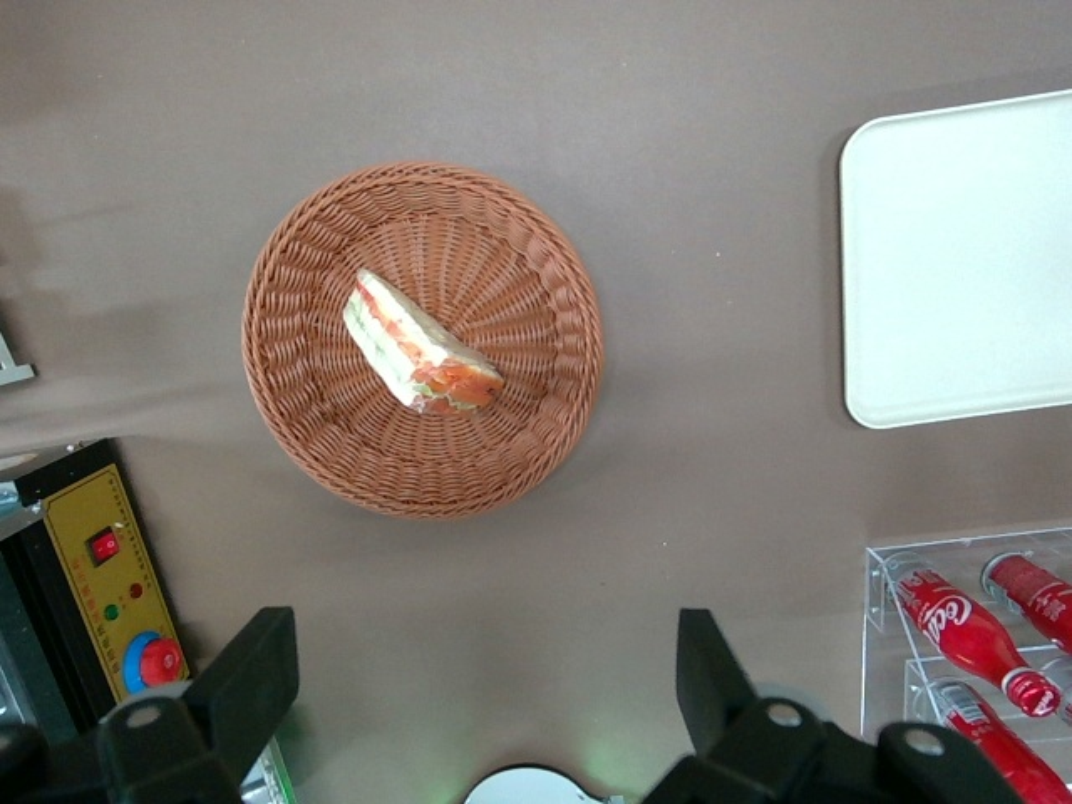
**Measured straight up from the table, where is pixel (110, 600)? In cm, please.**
about 8.1 centimeters

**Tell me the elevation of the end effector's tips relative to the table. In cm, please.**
about 43.0 centimeters

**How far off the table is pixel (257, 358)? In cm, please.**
about 5.4 centimeters

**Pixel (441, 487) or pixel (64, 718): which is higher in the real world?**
pixel (64, 718)

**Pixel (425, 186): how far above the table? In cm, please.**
about 4.5 centimeters

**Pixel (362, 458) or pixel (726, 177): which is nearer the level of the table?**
pixel (726, 177)

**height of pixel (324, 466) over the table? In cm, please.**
about 5.0 centimeters

